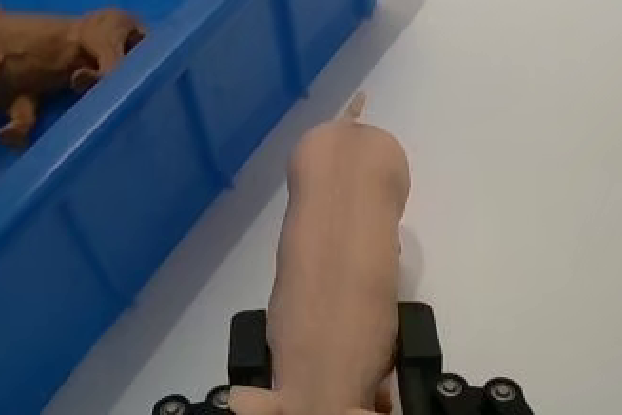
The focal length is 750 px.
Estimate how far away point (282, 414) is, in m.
0.151
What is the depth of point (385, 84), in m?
0.266
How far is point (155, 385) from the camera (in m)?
0.199
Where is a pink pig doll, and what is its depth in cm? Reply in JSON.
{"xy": [345, 237], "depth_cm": 16.6}
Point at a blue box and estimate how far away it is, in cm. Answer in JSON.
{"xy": [181, 141], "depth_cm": 20.5}
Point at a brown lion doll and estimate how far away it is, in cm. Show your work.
Position in the image: (18, 52)
Endpoints: (12, 145), (23, 12)
Span in the image = sqrt((23 - 12)**2 + (145 - 12)**2) = 133 px
True span ~ 4.7 cm
Distance = focal length * true span / span in the image = 750 * 4.7 / 133 = 26.5 cm
